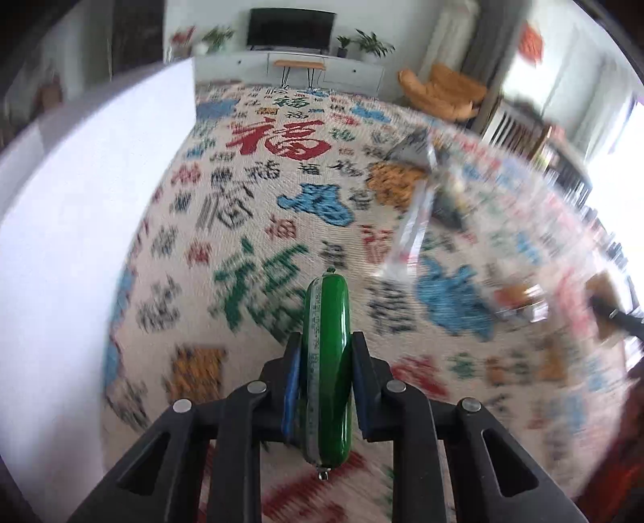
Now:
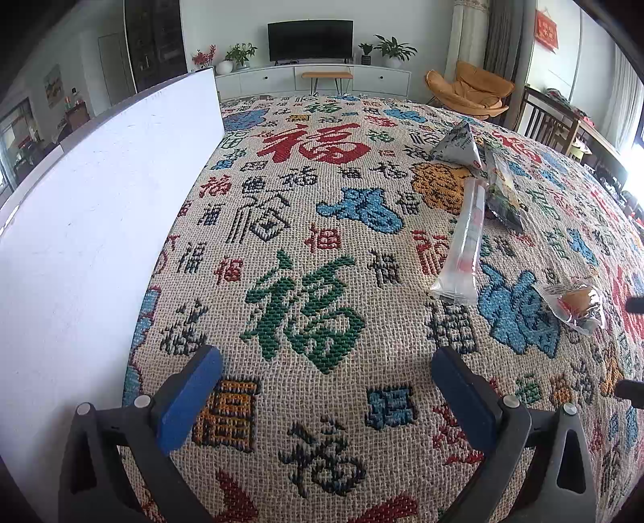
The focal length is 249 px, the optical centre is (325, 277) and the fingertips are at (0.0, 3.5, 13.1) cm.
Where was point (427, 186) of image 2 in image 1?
[380, 184]
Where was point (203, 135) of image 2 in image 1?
[178, 124]
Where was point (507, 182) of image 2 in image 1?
[458, 184]
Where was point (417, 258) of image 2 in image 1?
[364, 249]
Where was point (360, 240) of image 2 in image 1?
[314, 231]
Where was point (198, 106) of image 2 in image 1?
[173, 99]
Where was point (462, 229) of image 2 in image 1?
[406, 225]
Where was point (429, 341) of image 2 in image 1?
[370, 319]
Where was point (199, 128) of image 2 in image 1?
[175, 117]
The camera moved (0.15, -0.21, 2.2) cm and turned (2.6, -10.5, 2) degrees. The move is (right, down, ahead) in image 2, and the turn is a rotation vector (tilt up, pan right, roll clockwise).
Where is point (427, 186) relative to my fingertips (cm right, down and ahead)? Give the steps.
In image 1: (380, 184)
Lens distortion: too large to triangulate
Estimated depth ≈ 19.9 cm
Right of the camera ≈ 9.1 cm
Down from the camera ≈ -8.1 cm
From the fingertips = (right, down, depth) − fingertips = (9.1, -8.1, 19.9) − (0.0, 3.5, 13.1) = (9.1, -11.6, 6.8) cm
Is that point where the fingertips would close? no
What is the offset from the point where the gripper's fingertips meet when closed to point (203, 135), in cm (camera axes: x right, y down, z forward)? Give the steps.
In image 1: (178, 124)
Lens distortion: too large to triangulate
Estimated depth ≈ 20.9 cm
Right of the camera ≈ -12.9 cm
Down from the camera ≈ -15.0 cm
From the fingertips = (right, down, depth) − fingertips = (-12.9, -15.0, 20.9) − (0.0, 3.5, 13.1) = (-12.9, -18.5, 7.8) cm
Is that point where the fingertips would close? no
